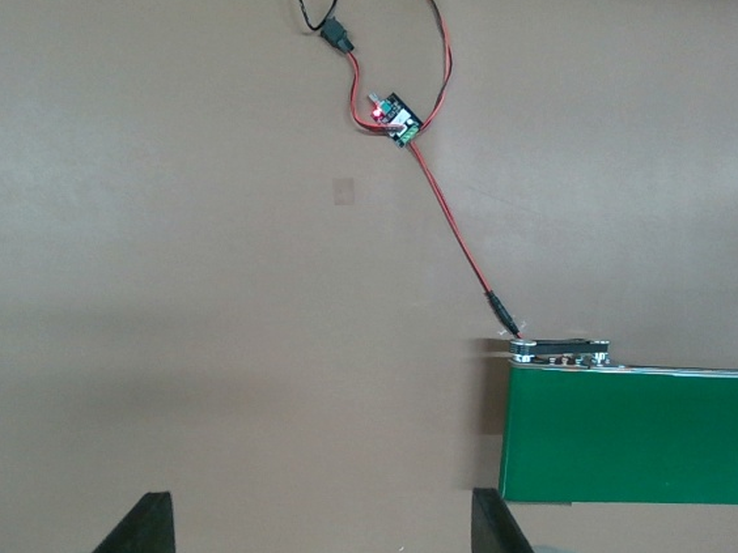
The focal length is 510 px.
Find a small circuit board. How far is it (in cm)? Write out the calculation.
Pixel: (393, 111)
Endpoints: (371, 94), (413, 136)
Size in pixels = √((413 − 371)² + (136 − 94)²) = 59 px
True size ≈ 6.5 cm
Distance = focal length × true size ÷ size in pixels = 510 × 6.5 ÷ 59 = 56.2 cm
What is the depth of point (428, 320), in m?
0.589
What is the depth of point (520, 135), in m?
0.566
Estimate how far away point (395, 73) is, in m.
0.549
